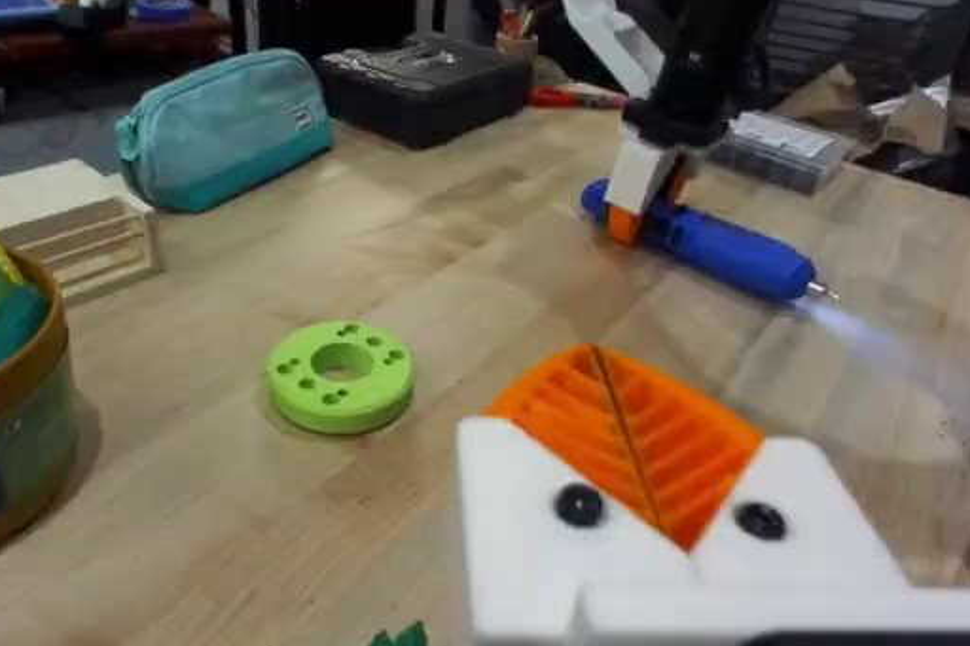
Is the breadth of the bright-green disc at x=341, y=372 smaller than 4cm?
no
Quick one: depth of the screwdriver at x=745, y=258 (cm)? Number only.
54.1
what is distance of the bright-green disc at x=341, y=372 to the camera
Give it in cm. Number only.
43.7
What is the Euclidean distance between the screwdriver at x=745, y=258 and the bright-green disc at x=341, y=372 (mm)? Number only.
332
